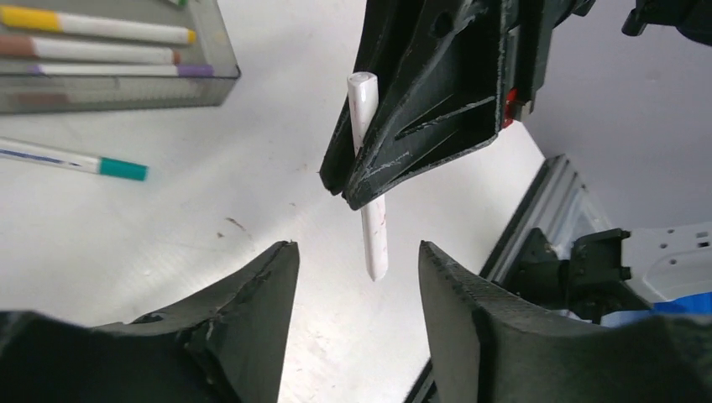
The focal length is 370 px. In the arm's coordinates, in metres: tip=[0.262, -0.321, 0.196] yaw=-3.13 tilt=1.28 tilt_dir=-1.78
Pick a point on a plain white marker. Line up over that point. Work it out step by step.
Plain white marker: pixel (362, 81)
Spot straight below the gripper: (222, 286)
Offset right in the image ≈ -0.011 m, ignoring height (the point only appears right of the landing spot because of the viewpoint)
Offset up in the image ≈ 0.065 m
Image right, in the arm's axes = (cos(yaw), sin(yaw)) = (cos(-3.13), sin(-3.13)) = (-1.000, -0.012)
Image up, in the arm's axes = (-sin(yaw), cos(yaw)) = (0.012, -1.000)
Move = offset right * image right + offset up * image up = -0.011 * (-1.000, -0.012) + 0.065 * (0.012, -1.000) = (0.012, -0.065) m
New position = tip + move = (0.262, -0.321) + (0.012, -0.065) = (0.274, -0.386) m
Length of the move = sqrt(0.012^2 + (-0.065)^2) = 0.066 m
Lined up already (within 0.02 m)? 0.066 >= 0.02, so no
